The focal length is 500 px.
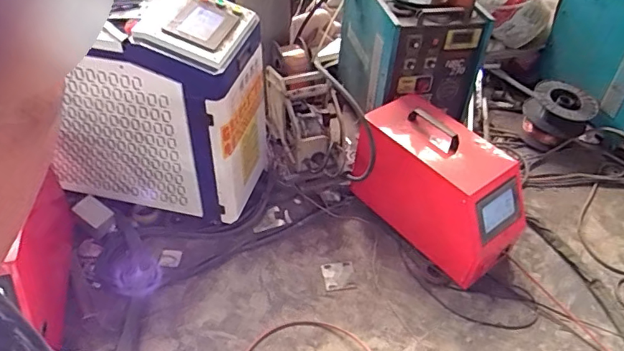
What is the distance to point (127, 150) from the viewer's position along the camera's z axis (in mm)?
1536

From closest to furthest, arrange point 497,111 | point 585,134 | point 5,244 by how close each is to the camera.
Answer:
1. point 5,244
2. point 585,134
3. point 497,111

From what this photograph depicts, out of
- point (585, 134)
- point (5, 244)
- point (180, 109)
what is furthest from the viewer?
point (585, 134)

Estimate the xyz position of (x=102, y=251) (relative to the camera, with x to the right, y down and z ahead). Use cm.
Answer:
(-68.6, 25.0, 163.0)

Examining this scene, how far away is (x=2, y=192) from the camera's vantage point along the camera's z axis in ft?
1.192

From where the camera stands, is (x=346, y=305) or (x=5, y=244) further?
(x=346, y=305)

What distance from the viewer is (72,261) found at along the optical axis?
160.1 centimetres

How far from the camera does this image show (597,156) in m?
2.087

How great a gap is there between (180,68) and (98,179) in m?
0.589

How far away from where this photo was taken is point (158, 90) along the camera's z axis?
1.350 meters

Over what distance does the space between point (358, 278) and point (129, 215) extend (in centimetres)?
80.2

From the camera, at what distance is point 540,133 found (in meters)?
2.146

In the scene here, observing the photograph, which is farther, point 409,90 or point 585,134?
point 585,134

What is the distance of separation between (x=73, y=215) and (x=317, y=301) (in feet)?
2.746

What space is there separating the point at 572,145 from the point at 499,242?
0.817m

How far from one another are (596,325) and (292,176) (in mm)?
1090

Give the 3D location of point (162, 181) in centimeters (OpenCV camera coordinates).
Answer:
(-47.6, 1.9, 159.3)

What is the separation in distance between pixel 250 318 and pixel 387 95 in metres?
0.961

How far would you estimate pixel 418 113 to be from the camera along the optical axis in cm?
160.7

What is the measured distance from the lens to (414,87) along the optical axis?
70.73 inches

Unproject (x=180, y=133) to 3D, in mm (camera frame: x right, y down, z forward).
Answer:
(-381, -119, 1446)

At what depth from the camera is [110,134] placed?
1504 mm

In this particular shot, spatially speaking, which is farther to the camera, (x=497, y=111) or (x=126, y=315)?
(x=497, y=111)
